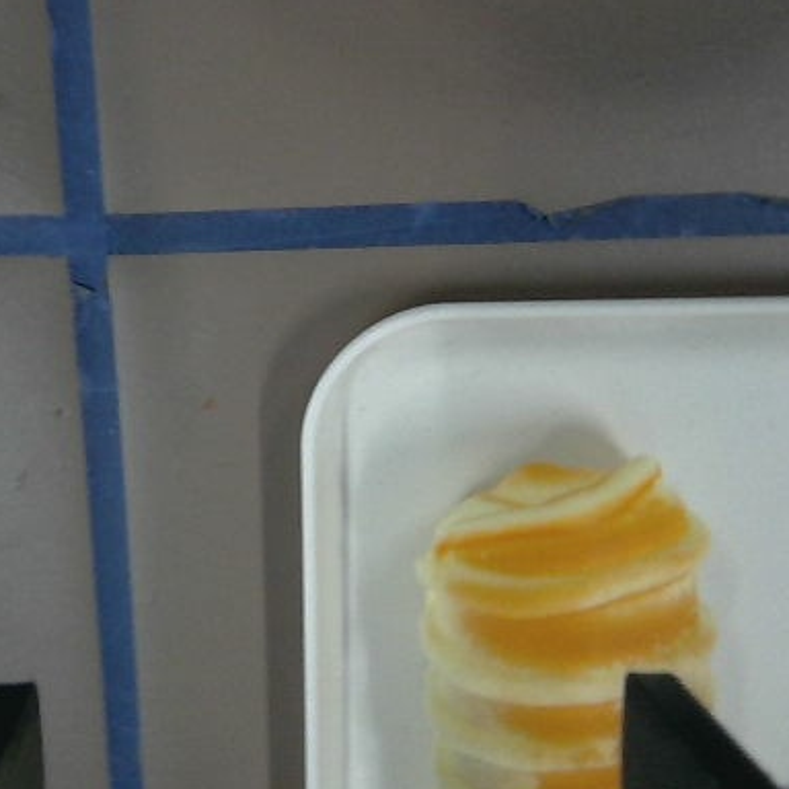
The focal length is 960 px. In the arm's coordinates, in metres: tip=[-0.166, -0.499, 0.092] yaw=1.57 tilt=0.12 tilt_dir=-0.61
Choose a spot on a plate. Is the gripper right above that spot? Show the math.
Plate: at (769, 403)
Where the gripper would land: (324, 512)
Gap right in the picture ≈ 0.109 m
Gap up in the picture ≈ 0.027 m
Picture right, in the arm's axes = (cos(yaw), sin(yaw)) = (cos(1.57), sin(1.57)) = (0.001, 1.000)
Picture up, in the arm's axes = (-sin(yaw), cos(yaw)) = (-1.000, 0.001)
Move = gap right * picture right + gap up * picture up = 0.109 * (0.001, 1.000) + 0.027 * (-1.000, 0.001) = (-0.027, 0.109) m
New position = tip + move = (-0.166, -0.499) + (-0.027, 0.109) = (-0.193, -0.390) m
Distance to move = sqrt((-0.027)^2 + 0.109^2) = 0.112 m
Lined up (within 0.02 m)? 0.112 >= 0.02, so no
